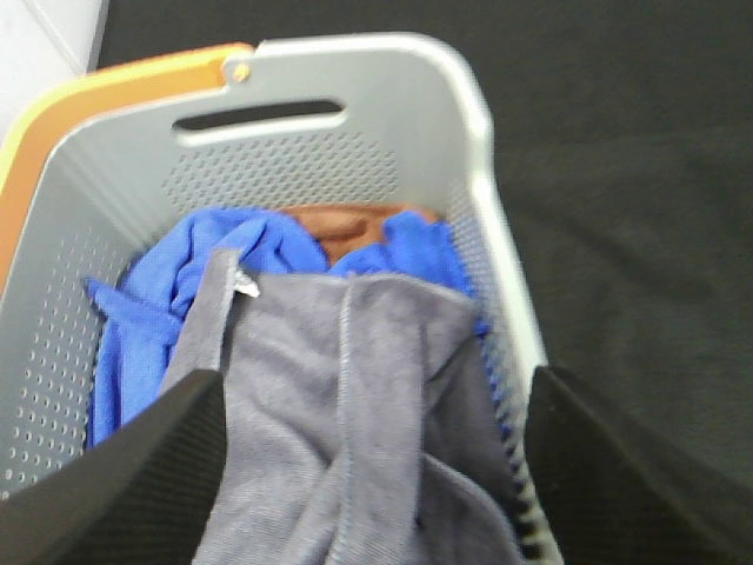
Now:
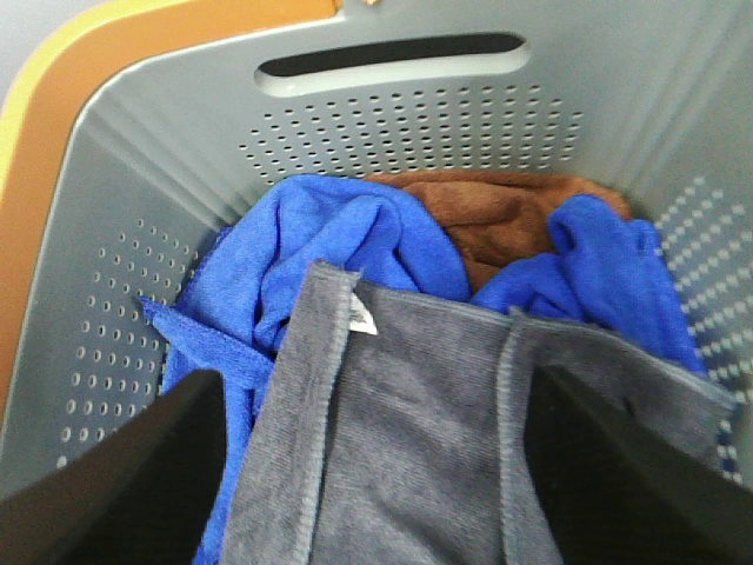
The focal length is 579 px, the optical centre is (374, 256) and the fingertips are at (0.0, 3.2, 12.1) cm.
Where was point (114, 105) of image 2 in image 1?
[75, 146]
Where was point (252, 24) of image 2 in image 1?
[168, 93]
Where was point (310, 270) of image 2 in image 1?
[210, 256]
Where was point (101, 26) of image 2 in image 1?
[71, 95]
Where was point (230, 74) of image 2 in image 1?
[154, 128]
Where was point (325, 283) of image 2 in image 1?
[219, 258]
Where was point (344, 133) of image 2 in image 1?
[237, 176]
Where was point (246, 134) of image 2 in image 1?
[166, 176]
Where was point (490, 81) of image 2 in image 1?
[328, 132]
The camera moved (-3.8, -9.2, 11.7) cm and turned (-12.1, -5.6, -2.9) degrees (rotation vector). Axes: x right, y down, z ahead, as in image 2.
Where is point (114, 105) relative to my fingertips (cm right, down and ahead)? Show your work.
Match in image 1: (75, 146)
Lens distortion: small
Without the rotation = (75, 146) rotated by (12.1, 5.6, 2.9) degrees = (136, 6)
Disparity in y = 6 − 105 = -99 px
Pixels from centre = 6 − 256 = -250 px
Depth = (focal length × move down − pixels from centre × move ahead) / disparity = (579 × (-9.2) − (-250) × 11.7) / (-99) = (-5326.8 − (-2925)) / (-99) = -2401.8 / (-99) = 24.3 cm
Right of the camera = (x − centre x) × depth / focal length = (114 − 374) × 24.3 / 579 = -10.9 cm
Down from the camera = (y − centre y) × depth / focal length = (105 − 256) × 24.3 / 579 = -6.3 cm
From the fingertips = (right, down, depth) − fingertips = (-10.9, -6.3, 24.3) − (0.0, 3.2, 12.1) = (-10.9, -9.5, 12.2) cm
Is that point where the fingertips would close? no
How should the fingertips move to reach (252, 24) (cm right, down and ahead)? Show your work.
Match in image 1: (168, 93)
Lens distortion: small
Without the rotation = (168, 93) rotated by (12.1, 5.6, 2.9) degrees = (227, -52)
Disparity in y = -52 − 24 = -76 px
Pixels from centre = -52 − 256 = -308 px
Depth = (focal length × move down − pixels from centre × move ahead) / disparity = (579 × (-9.2) − (-308) × 11.7) / (-76) = (-5326.8 − (-3603.6)) / (-76) = -1723.2 / (-76) = 22.7 cm
Right of the camera = (x − centre x) × depth / focal length = (252 − 374) × 22.7 / 579 = -4.8 cm
Down from the camera = (y − centre y) × depth / focal length = (24 − 256) × 22.7 / 579 = -9.1 cm
From the fingertips = (right, down, depth) − fingertips = (-4.8, -9.1, 22.7) − (0.0, 3.2, 12.1) = (-4.8, -12.3, 10.6) cm
Is that point where the fingertips would close? no
